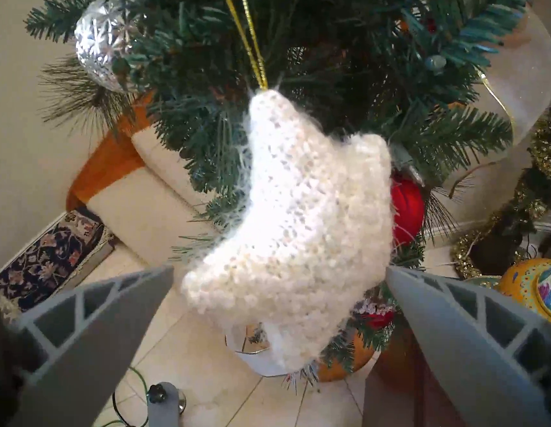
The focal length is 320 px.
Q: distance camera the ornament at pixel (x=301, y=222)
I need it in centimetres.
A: 11.1 cm
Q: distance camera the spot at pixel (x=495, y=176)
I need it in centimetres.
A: 108.7 cm
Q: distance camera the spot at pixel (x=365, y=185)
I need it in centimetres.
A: 12.7 cm
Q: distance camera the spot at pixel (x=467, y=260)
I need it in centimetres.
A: 126.8 cm
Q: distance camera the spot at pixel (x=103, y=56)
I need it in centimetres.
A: 19.8 cm
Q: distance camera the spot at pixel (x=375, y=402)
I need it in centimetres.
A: 77.9 cm
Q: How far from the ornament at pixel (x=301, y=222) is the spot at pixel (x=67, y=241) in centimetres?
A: 163.0 cm
